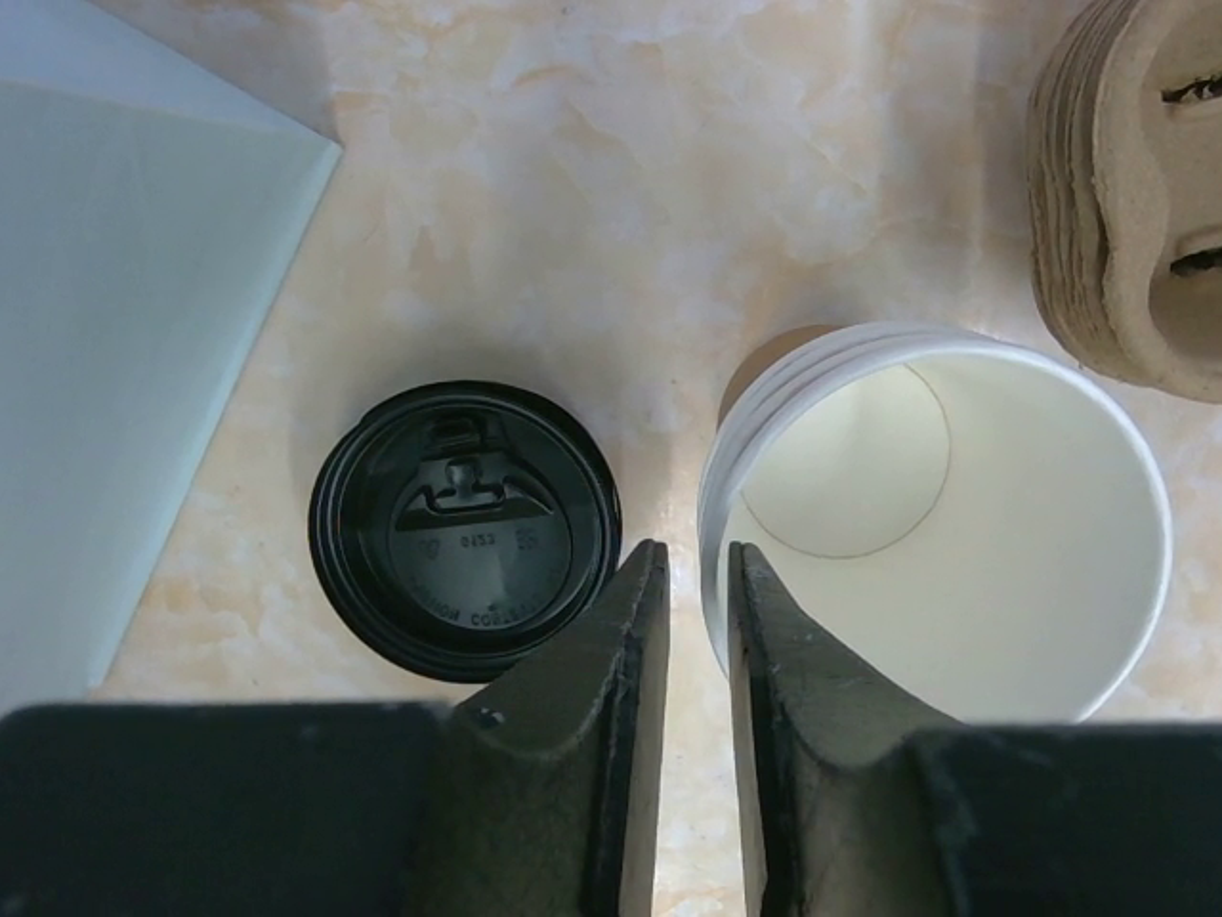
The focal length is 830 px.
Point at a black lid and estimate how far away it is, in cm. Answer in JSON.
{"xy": [466, 511], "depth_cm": 25.7}
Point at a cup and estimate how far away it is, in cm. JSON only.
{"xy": [934, 472], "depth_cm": 22.1}
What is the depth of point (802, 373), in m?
0.155
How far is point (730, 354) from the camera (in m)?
0.270
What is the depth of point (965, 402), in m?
0.203
